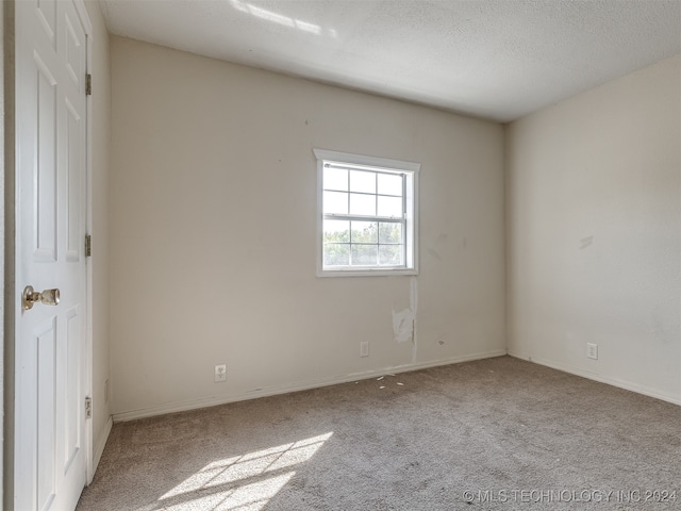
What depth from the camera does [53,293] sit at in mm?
1115

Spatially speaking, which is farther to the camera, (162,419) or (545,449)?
(162,419)

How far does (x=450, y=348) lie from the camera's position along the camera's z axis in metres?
3.74

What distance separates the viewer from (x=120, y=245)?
243 centimetres

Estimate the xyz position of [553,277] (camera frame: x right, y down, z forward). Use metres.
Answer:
(2.10, 0.21, 3.60)

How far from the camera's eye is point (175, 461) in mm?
1953

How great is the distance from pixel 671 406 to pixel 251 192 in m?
3.48

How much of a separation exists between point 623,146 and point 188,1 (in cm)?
343

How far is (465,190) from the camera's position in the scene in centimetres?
386

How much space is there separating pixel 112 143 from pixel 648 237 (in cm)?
402

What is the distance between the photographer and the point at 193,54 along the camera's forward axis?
2.66 meters

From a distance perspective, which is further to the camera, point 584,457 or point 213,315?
point 213,315

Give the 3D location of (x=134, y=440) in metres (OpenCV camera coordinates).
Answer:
(-1.22, 1.09, 2.16)

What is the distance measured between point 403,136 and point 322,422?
2586mm

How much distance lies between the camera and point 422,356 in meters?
3.58

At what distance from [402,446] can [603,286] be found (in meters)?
2.37

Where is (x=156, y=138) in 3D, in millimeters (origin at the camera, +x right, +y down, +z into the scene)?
(-1274, -808, 2539)

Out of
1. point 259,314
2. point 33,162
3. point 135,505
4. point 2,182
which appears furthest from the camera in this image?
point 259,314

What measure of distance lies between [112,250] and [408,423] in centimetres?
225

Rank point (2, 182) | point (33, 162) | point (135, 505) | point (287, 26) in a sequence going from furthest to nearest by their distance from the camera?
point (287, 26) → point (135, 505) → point (33, 162) → point (2, 182)

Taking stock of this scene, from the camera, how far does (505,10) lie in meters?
2.21

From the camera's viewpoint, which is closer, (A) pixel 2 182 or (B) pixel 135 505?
(A) pixel 2 182

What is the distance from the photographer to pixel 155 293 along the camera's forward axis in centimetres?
253
